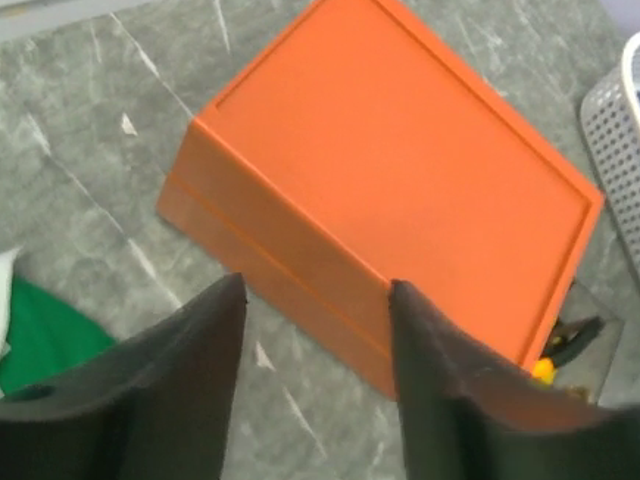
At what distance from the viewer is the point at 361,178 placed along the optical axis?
31.5cm

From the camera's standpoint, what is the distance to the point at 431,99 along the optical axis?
13.80 inches

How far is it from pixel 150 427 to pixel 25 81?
39.6 centimetres

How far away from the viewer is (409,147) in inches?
13.15

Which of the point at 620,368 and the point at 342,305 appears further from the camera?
the point at 620,368

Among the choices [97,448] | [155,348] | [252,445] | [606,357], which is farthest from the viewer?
[606,357]

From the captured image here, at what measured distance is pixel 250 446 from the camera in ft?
1.310

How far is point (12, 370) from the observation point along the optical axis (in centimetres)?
34.0

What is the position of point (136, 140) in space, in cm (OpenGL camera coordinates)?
(-13.4, 7.3, -42.4)

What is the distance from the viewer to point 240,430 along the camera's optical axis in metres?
0.400

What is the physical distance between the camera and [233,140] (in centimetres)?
29.0

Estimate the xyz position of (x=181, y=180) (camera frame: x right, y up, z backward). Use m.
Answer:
(-0.082, 0.035, -0.343)

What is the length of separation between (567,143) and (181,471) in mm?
599

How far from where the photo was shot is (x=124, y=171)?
1.361ft

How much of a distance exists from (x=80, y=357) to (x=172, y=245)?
3.88 inches

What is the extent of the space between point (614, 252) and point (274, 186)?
442 mm

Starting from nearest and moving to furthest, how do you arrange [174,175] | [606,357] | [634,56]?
[174,175], [606,357], [634,56]

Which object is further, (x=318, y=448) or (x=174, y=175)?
(x=318, y=448)

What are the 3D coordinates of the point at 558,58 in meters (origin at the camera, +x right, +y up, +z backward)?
(0.271, 0.206, -0.636)

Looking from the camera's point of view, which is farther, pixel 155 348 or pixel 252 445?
pixel 252 445

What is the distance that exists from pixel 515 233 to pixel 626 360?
30.0 cm

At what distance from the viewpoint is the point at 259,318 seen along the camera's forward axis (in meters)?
0.425

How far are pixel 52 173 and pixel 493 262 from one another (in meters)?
0.296
